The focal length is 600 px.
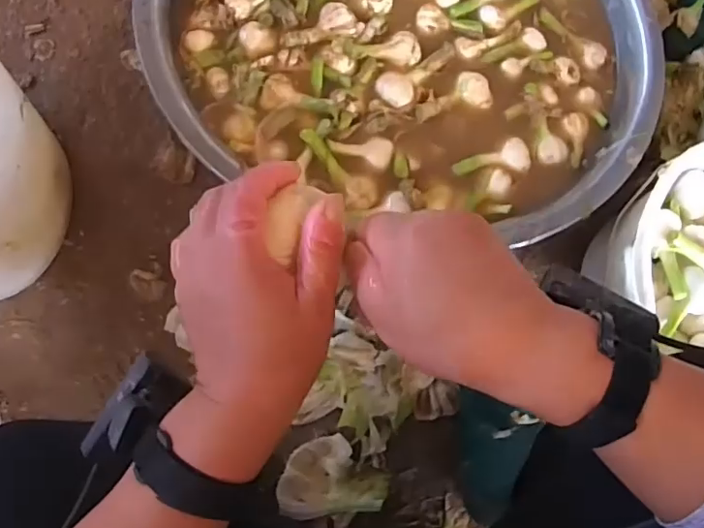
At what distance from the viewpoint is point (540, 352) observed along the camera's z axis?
0.812 ft

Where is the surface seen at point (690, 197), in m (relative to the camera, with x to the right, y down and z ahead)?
(0.384, -0.064, 0.598)

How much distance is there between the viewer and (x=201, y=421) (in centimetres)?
26.8

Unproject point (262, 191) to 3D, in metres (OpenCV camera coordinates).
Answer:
(-0.041, -0.033, 0.270)

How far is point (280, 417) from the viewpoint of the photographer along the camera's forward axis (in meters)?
0.27

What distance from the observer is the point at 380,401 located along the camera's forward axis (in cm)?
68.9

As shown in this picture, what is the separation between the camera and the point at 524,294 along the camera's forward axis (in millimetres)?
255

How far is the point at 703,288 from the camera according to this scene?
1.764ft

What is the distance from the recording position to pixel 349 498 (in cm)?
66.1

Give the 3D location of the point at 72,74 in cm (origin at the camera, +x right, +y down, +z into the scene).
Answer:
(-39.5, -25.6, 74.4)

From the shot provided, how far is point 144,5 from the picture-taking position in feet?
1.98

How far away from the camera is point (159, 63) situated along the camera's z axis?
0.59 metres
